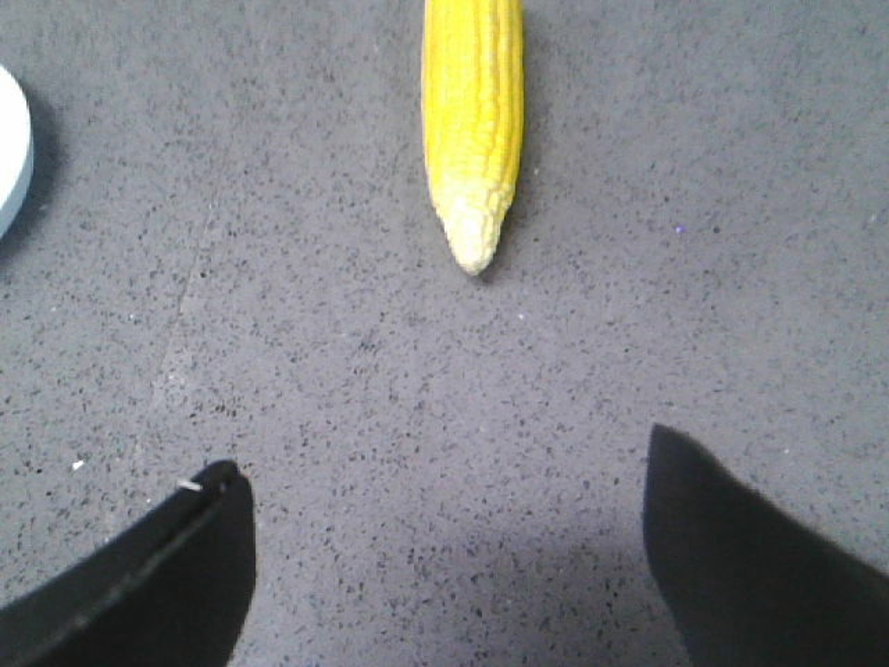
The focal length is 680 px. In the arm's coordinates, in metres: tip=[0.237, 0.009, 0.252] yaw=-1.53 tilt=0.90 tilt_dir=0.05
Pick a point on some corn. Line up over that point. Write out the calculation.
Corn: at (474, 96)
Where the gripper would land: (468, 622)
Offset right in the image ~ 0.010 m
Offset up in the image ~ 0.206 m
Image right, in the arm's axes = (cos(yaw), sin(yaw)) = (cos(-1.53), sin(-1.53)) = (0.041, -0.999)
Image up, in the arm's axes = (-sin(yaw), cos(yaw)) = (0.999, 0.041)
Move = offset right * image right + offset up * image up = 0.010 * (0.041, -0.999) + 0.206 * (0.999, 0.041) = (0.206, -0.002) m
Target = tip + move = (0.237, 0.009) + (0.206, -0.002) = (0.443, 0.007) m
Distance to move = sqrt(0.206**2 + (-0.002)**2) = 0.206 m
Lined up already (within 0.02 m)? 0.206 >= 0.02, so no
